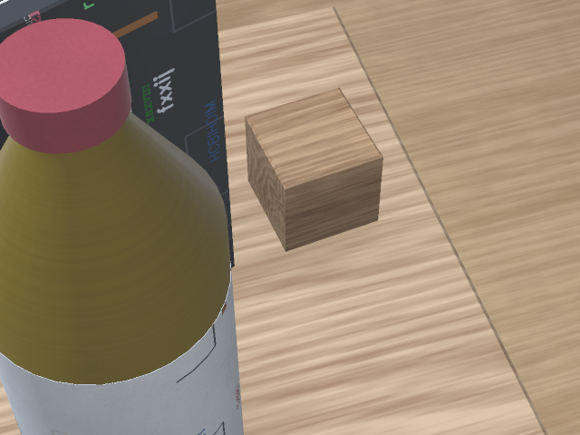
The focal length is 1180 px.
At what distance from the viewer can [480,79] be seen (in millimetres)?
1473

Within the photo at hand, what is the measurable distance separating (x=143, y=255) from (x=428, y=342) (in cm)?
18.9

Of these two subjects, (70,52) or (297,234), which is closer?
(70,52)

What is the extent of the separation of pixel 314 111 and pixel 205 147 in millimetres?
74

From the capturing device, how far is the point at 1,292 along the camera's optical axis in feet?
0.939

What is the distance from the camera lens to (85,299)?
28.1 cm

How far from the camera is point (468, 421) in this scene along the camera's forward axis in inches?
16.70

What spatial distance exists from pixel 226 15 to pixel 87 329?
129.9cm

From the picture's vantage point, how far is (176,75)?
0.371 meters

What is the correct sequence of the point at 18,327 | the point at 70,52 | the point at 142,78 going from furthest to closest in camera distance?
the point at 142,78, the point at 18,327, the point at 70,52

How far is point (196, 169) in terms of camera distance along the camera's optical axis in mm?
308

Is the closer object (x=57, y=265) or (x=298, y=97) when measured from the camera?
(x=57, y=265)

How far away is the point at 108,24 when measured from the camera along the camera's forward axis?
13.31 inches

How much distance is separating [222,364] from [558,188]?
1083 mm

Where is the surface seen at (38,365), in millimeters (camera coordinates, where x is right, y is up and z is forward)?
(-63, -37, 297)

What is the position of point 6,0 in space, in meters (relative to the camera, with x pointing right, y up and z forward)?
(-0.077, 0.059, 0.322)

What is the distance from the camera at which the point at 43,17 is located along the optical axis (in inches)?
12.62

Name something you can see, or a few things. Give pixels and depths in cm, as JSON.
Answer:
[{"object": "bottle", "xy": [106, 253], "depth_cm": 27.8}]
